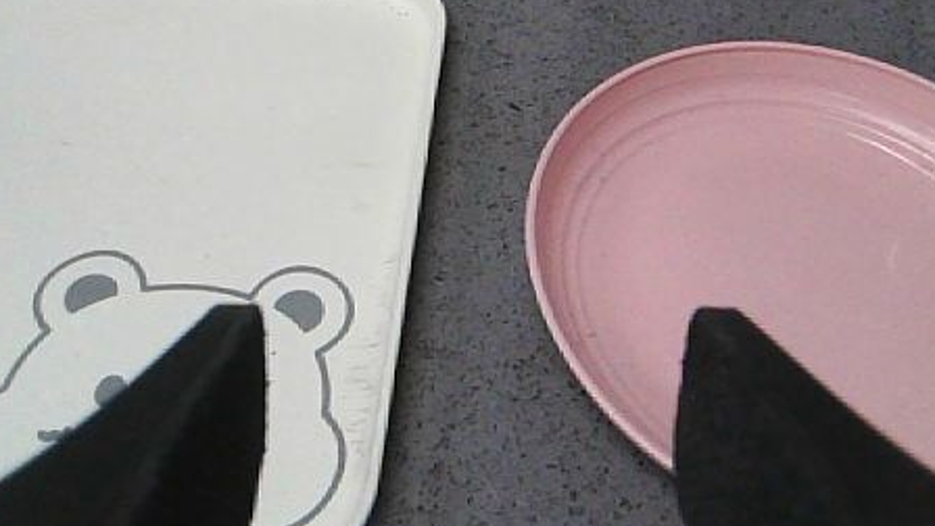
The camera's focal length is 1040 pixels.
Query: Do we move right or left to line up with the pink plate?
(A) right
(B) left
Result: A
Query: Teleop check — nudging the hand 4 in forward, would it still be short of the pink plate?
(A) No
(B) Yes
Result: B
